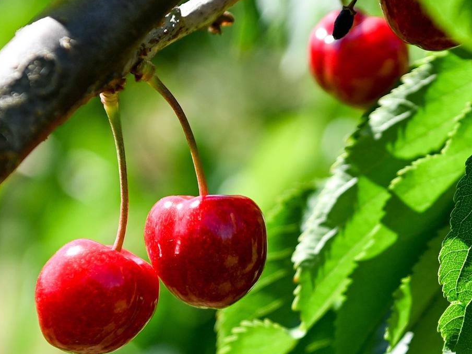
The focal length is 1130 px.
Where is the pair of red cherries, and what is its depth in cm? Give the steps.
Pixel: (128, 283)
Opposite edges: (39, 320), (264, 224)
Span in the image = sqrt((264 - 39)**2 + (320 - 224)**2) = 245 px
Actual span ~ 4.5 cm
Distance from the camera = focal length * actual span / span in the image = 1130 * 4.5 / 245 = 20.8 cm
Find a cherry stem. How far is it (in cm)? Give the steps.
Pixel: (121, 156)
Opposite edges: (112, 93), (122, 247)
Span in the image = sqrt((122 - 112)**2 + (247 - 93)**2) = 154 px
Actual span ~ 2.6 cm
Distance from the camera = focal length * actual span / span in the image = 1130 * 2.6 / 154 = 19.1 cm
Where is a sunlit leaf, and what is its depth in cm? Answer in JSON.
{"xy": [382, 160], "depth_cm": 24.1}
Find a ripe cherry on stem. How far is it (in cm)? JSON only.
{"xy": [96, 283], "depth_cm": 20.6}
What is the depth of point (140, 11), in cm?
16.2
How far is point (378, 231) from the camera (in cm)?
23.2
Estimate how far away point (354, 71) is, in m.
0.271
